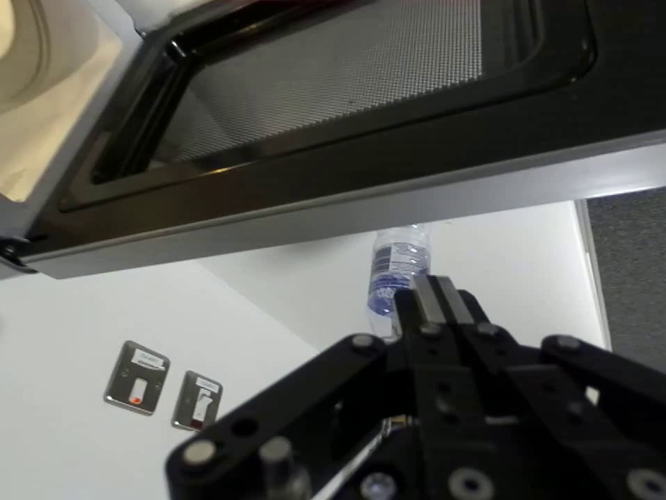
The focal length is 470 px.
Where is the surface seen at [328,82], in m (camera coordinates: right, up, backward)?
(-0.003, 0.101, -0.286)

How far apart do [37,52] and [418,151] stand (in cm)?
38.3

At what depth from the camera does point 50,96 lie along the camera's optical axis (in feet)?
1.437

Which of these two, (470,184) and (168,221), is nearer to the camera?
(470,184)

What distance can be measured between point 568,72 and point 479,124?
3.5 cm

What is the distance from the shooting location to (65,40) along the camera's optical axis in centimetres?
39.6

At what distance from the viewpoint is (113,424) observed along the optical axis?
24.89 inches

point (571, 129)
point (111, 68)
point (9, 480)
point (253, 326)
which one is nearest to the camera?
point (571, 129)

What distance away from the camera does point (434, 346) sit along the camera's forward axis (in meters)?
0.116

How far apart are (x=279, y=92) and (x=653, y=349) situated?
3.262 metres

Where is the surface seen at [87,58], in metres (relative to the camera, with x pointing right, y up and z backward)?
(-0.211, 0.164, -0.410)

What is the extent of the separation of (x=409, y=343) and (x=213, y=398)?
73.5 centimetres

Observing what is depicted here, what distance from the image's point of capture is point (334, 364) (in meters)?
0.111

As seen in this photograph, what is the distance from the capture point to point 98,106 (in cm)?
36.2

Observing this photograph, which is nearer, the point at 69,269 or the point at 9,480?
the point at 69,269

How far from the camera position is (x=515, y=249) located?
2.071 ft

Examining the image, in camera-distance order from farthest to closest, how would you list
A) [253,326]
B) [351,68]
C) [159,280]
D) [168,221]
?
[253,326] > [159,280] > [351,68] > [168,221]

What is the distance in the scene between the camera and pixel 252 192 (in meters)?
0.214

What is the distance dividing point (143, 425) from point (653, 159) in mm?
695

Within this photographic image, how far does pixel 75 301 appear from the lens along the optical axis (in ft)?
2.025

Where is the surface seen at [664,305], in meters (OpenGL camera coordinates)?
(1.702, -0.286, -2.416)

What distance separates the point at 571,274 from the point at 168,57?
57.4 cm

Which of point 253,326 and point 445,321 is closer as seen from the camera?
point 445,321
